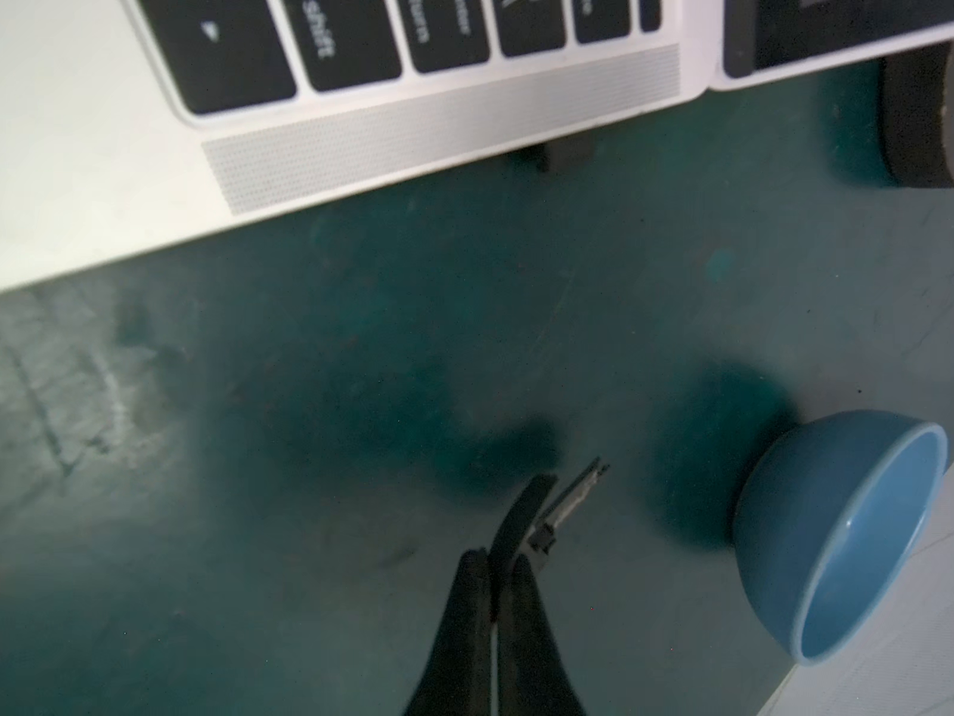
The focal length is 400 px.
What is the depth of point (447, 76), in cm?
8.2
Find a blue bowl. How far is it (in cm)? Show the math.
Pixel: (833, 508)
Edges: (765, 627), (887, 412)
Apparent size = sqrt((887 - 765)^2 + (627 - 412)^2) = 247 px
Real size: about 11.2 cm
Distance from the camera = focal length * real size / apparent size = 400 * 11.2 / 247 = 18.1 cm
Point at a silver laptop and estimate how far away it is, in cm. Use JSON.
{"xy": [113, 127], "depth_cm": 6.4}
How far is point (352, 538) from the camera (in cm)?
11.1
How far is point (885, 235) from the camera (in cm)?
21.3
